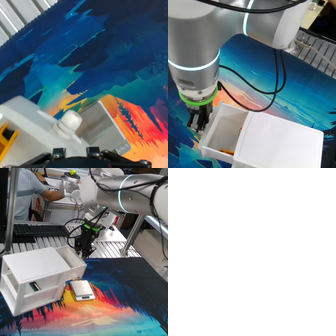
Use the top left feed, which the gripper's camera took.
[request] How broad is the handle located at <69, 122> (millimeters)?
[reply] 23
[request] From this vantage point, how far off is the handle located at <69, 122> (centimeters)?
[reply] 28.2
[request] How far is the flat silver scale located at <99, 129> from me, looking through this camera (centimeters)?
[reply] 43.2
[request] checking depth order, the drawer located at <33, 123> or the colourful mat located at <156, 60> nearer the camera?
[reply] drawer
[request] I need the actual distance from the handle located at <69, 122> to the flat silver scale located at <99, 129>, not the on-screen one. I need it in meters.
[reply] 0.161
